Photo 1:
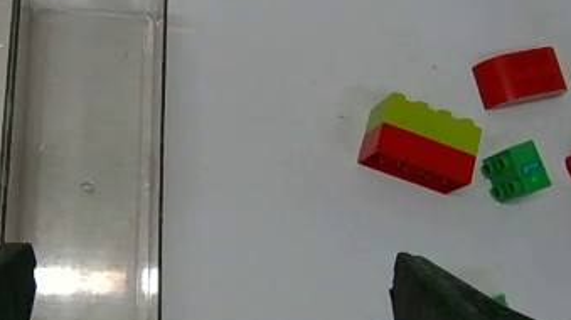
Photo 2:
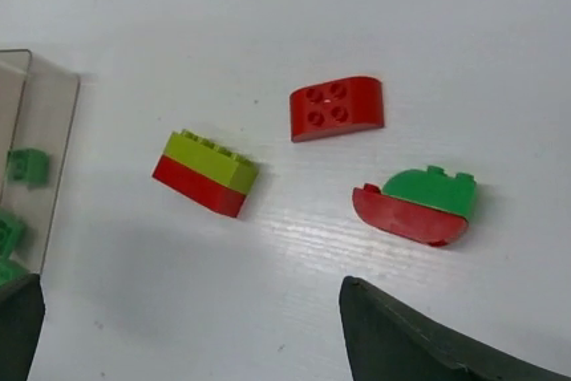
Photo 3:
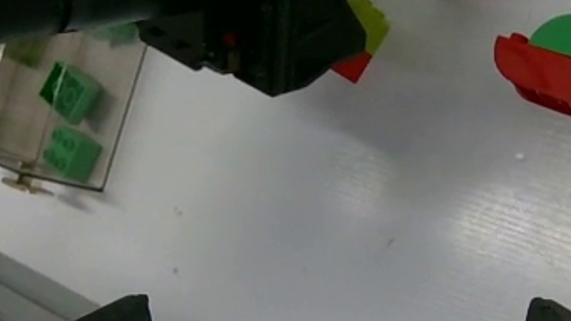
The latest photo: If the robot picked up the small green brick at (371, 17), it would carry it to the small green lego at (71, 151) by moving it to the left in the frame.
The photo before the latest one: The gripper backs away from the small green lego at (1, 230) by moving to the right.
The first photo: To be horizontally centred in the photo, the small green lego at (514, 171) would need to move left.
